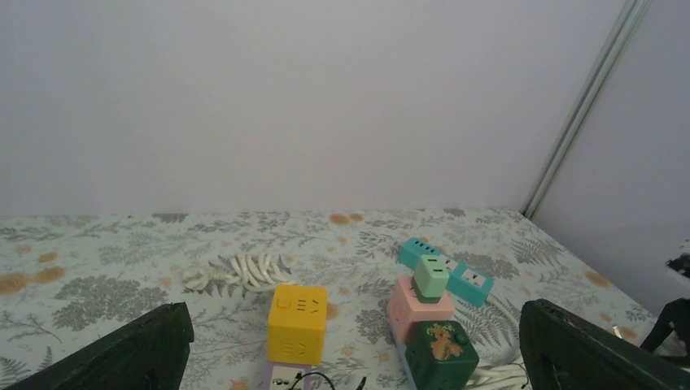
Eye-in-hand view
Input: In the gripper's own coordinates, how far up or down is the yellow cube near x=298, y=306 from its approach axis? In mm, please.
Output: The gripper's vertical error to the yellow cube near x=298, y=306, expressed in its own frame, is 196 mm down.
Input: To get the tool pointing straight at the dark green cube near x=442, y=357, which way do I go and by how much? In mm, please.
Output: To center the dark green cube near x=442, y=357 on the tool axis, the gripper moves 94 mm right and 233 mm down.
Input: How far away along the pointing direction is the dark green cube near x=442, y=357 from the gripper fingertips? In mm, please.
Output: Only counting the approach direction, the dark green cube near x=442, y=357 is forward of the fingertip plane by 186 mm.
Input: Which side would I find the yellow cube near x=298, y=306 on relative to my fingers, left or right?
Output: The yellow cube near x=298, y=306 lies to the gripper's left.
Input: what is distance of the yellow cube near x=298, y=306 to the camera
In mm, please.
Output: The yellow cube near x=298, y=306 lies at roughly 375 mm from the camera.
